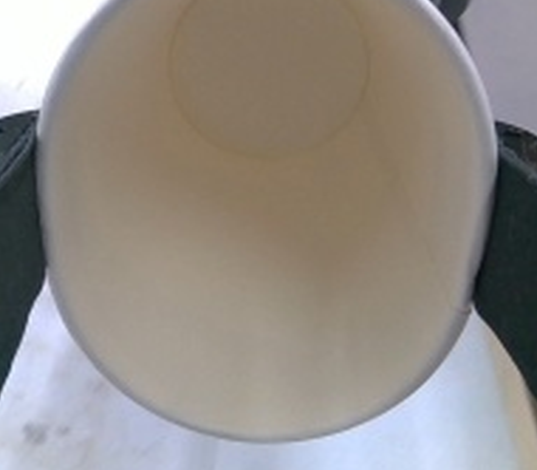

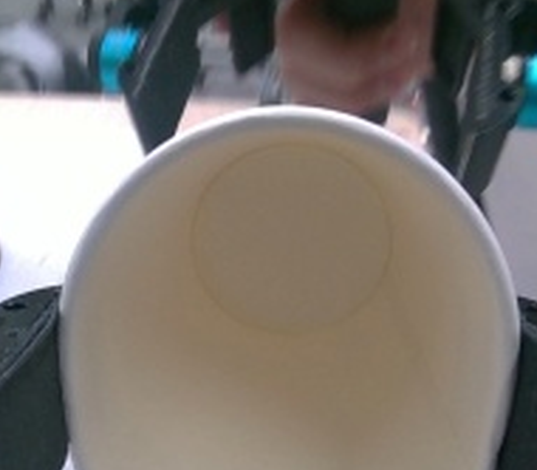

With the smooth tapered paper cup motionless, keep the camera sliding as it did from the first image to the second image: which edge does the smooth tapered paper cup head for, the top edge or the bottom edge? the bottom edge
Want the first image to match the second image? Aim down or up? up
